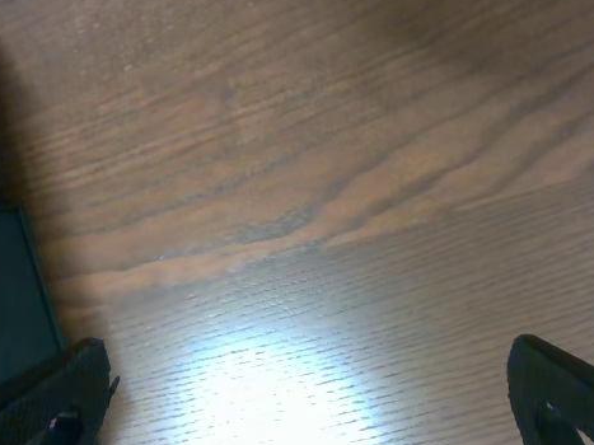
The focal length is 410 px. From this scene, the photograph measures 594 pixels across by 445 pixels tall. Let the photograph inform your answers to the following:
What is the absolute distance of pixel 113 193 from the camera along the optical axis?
25.1 cm

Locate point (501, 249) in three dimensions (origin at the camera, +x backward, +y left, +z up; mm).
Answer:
(-219, -110, -15)

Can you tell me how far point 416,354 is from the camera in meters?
0.232

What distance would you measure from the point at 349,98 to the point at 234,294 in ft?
0.426

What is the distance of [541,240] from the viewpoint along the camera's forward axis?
0.707ft

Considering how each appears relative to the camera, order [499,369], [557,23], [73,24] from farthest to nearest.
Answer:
1. [73,24]
2. [499,369]
3. [557,23]

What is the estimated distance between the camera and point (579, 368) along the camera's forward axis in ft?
0.243

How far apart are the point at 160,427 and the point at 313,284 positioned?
13.6 centimetres

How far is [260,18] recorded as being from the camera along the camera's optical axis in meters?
0.228

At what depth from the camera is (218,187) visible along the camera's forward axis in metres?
0.241

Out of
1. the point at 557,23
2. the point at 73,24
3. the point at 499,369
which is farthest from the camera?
the point at 73,24

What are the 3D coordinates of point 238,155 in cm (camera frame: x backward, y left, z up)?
(-23.7, 3.3, 3.8)

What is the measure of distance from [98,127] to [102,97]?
0.060ft

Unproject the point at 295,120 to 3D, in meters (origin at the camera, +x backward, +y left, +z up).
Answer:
(-0.230, 0.001, 0.057)

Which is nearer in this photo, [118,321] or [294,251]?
[294,251]

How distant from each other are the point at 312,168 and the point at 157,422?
18.7 centimetres

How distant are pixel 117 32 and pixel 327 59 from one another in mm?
126

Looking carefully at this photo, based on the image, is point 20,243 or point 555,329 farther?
point 20,243

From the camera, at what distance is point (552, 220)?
0.214 metres

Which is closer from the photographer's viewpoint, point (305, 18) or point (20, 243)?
point (305, 18)

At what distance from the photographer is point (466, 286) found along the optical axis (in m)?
0.224

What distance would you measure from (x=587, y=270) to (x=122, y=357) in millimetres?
273

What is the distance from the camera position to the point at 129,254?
253 mm
